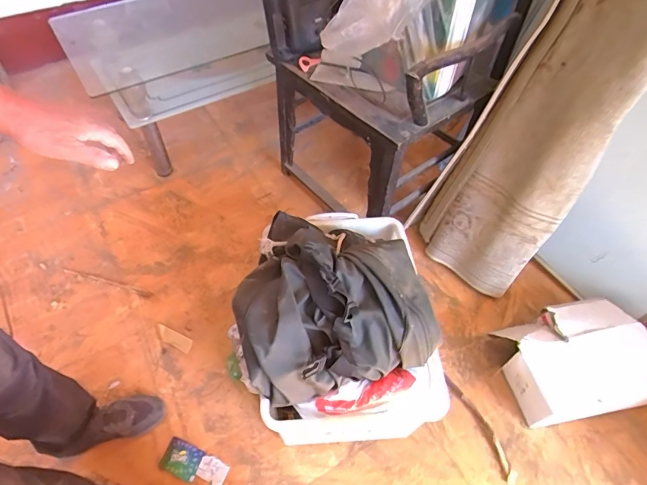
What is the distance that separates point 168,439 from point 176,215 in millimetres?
778

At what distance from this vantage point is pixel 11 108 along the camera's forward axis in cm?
42.0

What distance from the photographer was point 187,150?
1.60 meters

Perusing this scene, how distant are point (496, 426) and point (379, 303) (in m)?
0.58

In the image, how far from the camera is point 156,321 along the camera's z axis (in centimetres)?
121.1

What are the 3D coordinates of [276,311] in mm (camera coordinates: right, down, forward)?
(-85, 124, 716)

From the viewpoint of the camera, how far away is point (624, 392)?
1.02 metres

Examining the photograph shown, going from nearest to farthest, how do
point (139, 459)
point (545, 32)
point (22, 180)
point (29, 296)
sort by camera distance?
point (139, 459)
point (545, 32)
point (29, 296)
point (22, 180)

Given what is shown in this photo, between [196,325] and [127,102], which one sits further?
[127,102]

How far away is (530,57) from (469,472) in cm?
103.9

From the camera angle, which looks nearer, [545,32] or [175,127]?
[545,32]

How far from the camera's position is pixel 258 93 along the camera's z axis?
174.4 centimetres

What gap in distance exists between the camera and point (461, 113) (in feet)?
3.61

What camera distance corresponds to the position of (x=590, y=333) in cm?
108.1

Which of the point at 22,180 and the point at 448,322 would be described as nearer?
the point at 448,322

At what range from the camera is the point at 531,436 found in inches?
41.42

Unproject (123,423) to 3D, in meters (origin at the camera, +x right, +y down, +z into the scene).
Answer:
(-0.493, 0.446, 0.964)

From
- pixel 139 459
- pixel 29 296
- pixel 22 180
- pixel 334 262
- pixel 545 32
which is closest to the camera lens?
pixel 334 262

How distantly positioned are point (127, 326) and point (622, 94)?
1408 mm

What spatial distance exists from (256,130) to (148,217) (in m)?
0.66

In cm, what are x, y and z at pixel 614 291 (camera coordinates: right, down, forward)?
(85.6, 14.4, 122.0)

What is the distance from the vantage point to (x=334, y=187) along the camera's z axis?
1.60m

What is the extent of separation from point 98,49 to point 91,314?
998mm
